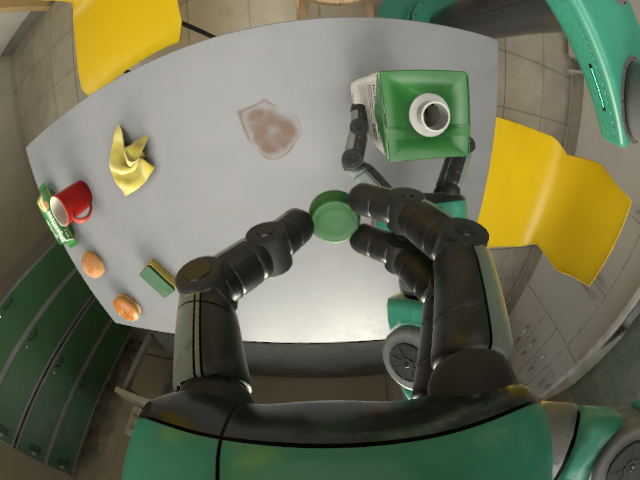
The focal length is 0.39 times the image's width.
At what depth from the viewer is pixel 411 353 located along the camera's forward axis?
19.4 centimetres

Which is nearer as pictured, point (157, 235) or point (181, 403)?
point (181, 403)

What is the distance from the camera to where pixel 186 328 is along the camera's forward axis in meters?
0.060

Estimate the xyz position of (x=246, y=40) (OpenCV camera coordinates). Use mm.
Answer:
(-111, -301, 276)

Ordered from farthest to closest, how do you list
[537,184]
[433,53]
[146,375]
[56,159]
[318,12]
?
[146,375]
[318,12]
[537,184]
[56,159]
[433,53]

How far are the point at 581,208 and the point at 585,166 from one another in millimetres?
149

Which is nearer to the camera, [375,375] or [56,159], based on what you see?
[56,159]

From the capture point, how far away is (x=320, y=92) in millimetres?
327

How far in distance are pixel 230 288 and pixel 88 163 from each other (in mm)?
609

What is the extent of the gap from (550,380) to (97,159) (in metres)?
2.368

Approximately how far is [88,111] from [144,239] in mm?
334

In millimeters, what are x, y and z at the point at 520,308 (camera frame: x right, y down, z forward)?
(1534, 524, 1405)

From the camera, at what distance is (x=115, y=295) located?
2.044 ft

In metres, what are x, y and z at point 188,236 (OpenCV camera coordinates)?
(-0.282, -0.007, 0.479)

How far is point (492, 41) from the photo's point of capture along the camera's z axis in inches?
9.62

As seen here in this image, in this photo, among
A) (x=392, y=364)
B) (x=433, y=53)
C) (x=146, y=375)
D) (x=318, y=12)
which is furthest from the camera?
(x=146, y=375)

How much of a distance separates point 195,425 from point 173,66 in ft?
1.535

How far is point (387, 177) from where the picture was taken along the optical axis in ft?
1.316

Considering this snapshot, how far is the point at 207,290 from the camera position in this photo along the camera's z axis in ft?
0.245

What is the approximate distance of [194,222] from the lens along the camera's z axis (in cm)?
45.9

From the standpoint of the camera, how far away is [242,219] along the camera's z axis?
0.454 meters

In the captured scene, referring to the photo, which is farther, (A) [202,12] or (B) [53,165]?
(A) [202,12]

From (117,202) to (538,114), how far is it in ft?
5.989
